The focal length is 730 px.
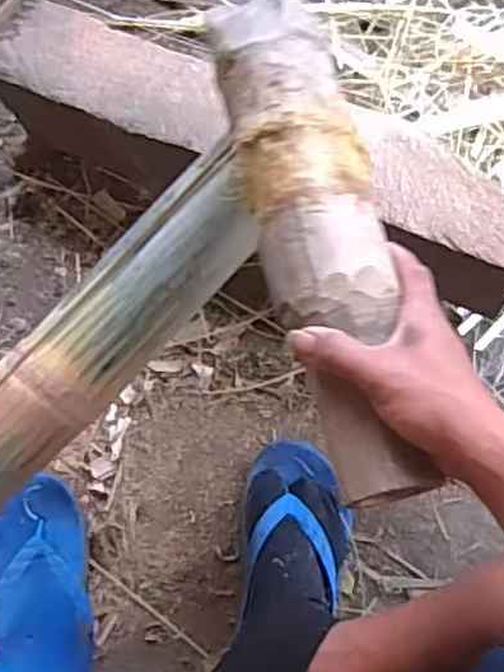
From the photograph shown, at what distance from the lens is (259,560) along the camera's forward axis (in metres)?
0.646

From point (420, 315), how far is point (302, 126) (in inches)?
5.90

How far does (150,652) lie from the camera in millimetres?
718

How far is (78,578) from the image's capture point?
72.0cm

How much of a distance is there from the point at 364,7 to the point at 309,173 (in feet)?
1.701

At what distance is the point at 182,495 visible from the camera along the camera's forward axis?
75.1 cm

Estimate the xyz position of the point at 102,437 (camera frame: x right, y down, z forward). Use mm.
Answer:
(-155, 105, 781)

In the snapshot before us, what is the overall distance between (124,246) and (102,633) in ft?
1.280

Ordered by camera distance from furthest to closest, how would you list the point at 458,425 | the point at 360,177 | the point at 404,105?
the point at 404,105
the point at 360,177
the point at 458,425

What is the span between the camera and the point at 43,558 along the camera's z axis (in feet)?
2.353

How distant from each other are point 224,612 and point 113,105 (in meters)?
0.514

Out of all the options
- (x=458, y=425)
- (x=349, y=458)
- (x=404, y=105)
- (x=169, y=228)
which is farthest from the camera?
(x=404, y=105)

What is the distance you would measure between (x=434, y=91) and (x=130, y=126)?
0.361 meters

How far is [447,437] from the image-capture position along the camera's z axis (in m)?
0.385

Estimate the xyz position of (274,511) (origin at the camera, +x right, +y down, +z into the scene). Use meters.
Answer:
(0.021, 0.158, 0.667)

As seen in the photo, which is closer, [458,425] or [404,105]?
[458,425]

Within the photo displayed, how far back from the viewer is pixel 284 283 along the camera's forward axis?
46.1cm

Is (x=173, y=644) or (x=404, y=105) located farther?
(x=404, y=105)

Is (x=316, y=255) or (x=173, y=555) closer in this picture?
(x=316, y=255)

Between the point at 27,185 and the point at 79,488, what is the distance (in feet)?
1.229

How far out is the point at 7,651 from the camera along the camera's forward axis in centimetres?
71.1

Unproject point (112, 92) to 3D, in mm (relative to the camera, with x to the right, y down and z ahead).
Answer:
(-141, -249, 750)

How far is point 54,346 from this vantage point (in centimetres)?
56.3
